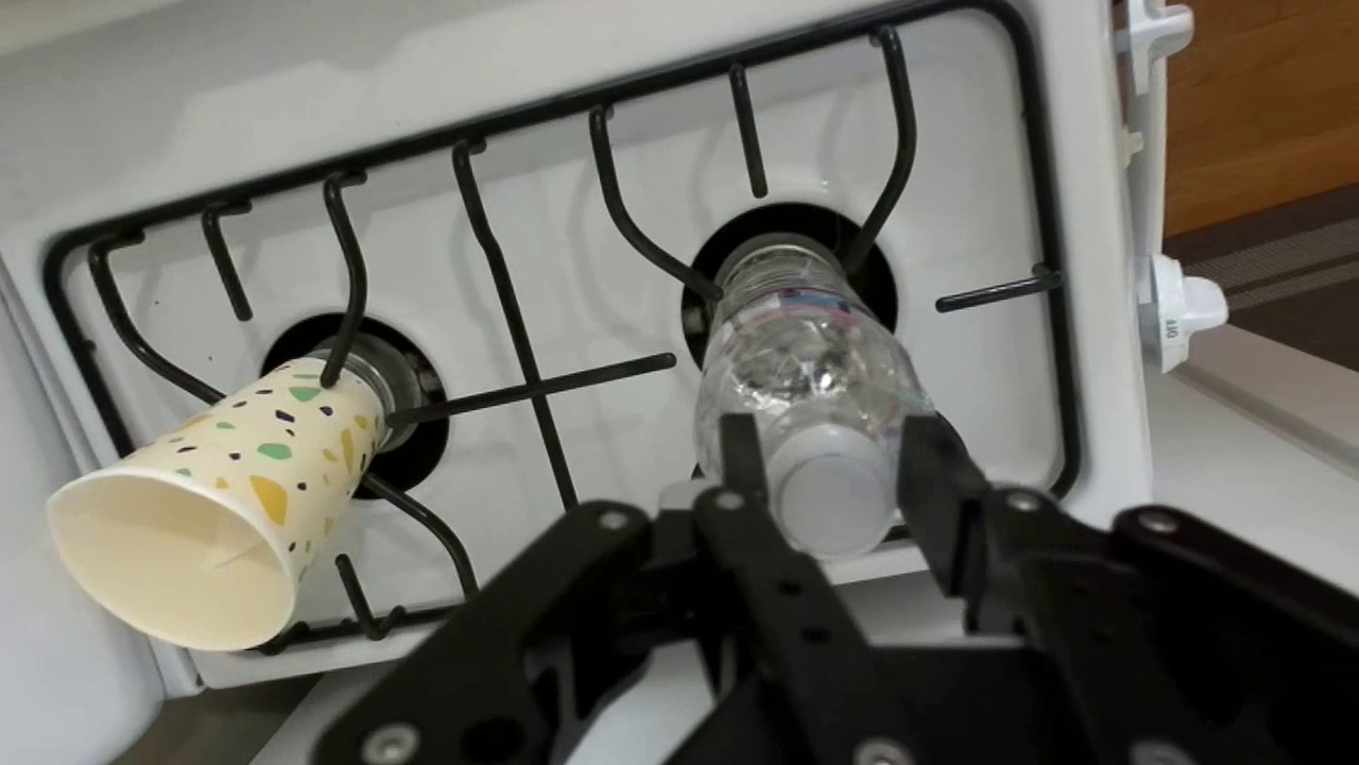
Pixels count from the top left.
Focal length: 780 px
Operator: When the wrist drifts right in the image from above the paper cup @ <271, 457>, is it going toward or away from the pale cap @ <835, 508>?
Robot: toward
Operator: If columns are counted from the image's right edge, is the pale cap @ <835, 508>'s column number minus the paper cup @ <271, 457>'s positive or negative?
Robot: negative
Operator: In a camera frame with z pointing forward, is the z-offset from the pale cap @ <835, 508> to the paper cup @ <271, 457> negative or positive?
Robot: positive
